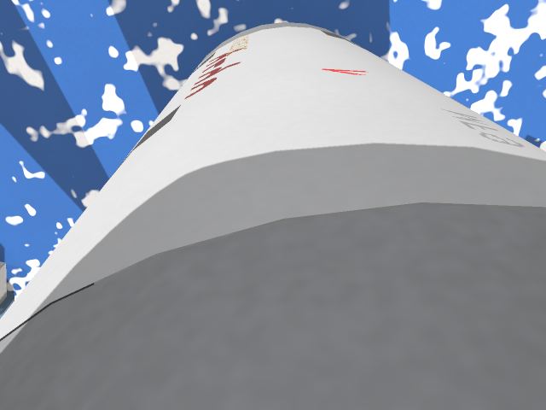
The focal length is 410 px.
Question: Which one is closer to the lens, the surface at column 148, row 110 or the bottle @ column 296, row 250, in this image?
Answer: The bottle @ column 296, row 250 is closest.

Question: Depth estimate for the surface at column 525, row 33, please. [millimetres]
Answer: Roughly 111 millimetres from the viewpoint.

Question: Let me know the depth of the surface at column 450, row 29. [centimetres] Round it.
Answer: The surface at column 450, row 29 sits about 11 centimetres away.

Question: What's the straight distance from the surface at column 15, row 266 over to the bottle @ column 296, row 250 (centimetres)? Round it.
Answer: 16 centimetres or so.

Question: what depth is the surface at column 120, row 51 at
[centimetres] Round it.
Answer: I'd say 11 centimetres.

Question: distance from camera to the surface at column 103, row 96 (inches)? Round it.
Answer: The camera is 5 inches from the surface at column 103, row 96.

